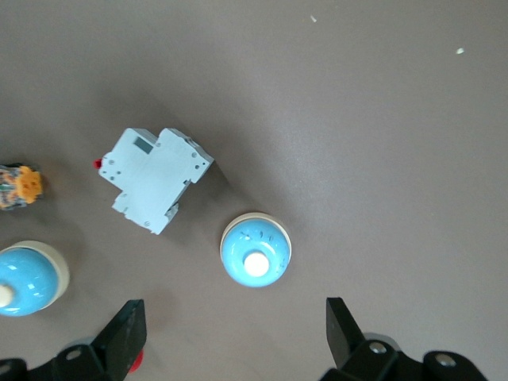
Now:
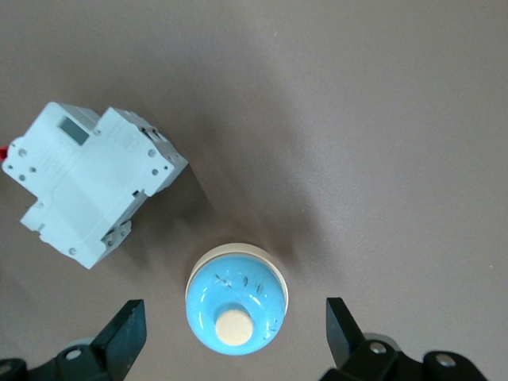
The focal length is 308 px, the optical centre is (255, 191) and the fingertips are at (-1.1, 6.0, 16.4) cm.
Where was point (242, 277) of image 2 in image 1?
[259, 232]
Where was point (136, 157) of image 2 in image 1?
[184, 158]
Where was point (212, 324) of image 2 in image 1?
[241, 264]
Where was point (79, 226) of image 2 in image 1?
[150, 207]
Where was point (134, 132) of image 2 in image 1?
[182, 143]
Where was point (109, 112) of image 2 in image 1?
[165, 130]
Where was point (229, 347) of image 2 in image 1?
[254, 278]
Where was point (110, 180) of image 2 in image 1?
[168, 175]
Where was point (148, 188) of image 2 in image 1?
[193, 178]
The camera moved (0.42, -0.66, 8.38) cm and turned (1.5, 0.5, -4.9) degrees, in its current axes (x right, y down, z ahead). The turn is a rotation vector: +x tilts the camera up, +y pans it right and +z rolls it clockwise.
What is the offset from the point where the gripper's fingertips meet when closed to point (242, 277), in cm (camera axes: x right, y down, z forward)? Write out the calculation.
Same point in image 1: (259, 232)
Lens distortion: small
Corrected for the turn = (259, 232) rotated by (-1.5, -0.5, 4.9) degrees = (252, 240)
Parallax in y = 240 - 277 = -37 px
Pixels from centre = 240 - 191 = 49 px
Depth = (focal length × move down - pixels from centre × move ahead) / parallax = (308 × (-0.66) - 49 × 8.38) / (-37) = (-203.28 - 410.62) / (-37) = -613.9 / (-37) = 16.6 cm
Right of the camera = (x - centre x) × depth / focal length = (242 - 255) × 16.6 / 308 = -0.7 cm
Down from the camera = (y - centre y) × depth / focal length = (277 - 191) × 16.6 / 308 = 4.6 cm
From the fingertips = (right, down, depth) - fingertips = (-0.7, 4.6, 16.6) - (-1.1, 6.0, 16.4) = (0.4, -1.4, 0.2) cm
Would closing now pinch that exact spot? maybe
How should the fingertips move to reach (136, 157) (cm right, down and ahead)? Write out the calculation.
Same point in image 1: (184, 158)
Lens distortion: small
Corrected for the turn = (184, 158) rotated by (-1.5, -0.5, 4.9) degrees = (184, 160)
Parallax in x = 184 - 136 = 48 px
Pixels from centre = 184 - 255 = -71 px
Depth = (focal length × move right - pixels from centre × move ahead) / parallax = (308 × 0.42 - (-71) × 8.38) / 48 = (129.36 - (-594.98)) / 48 = 724.34 / 48 = 15.1 cm
Right of the camera = (x - centre x) × depth / focal length = (136 - 255) × 15.1 / 308 = -5.8 cm
Down from the camera = (y - centre y) × depth / focal length = (157 - 191) × 15.1 / 308 = -1.7 cm
From the fingertips = (right, down, depth) - fingertips = (-5.8, -1.7, 15.1) - (-1.1, 6.0, 16.4) = (-4.7, -7.7, -1.3) cm
Would closing now pinch that exact spot? no
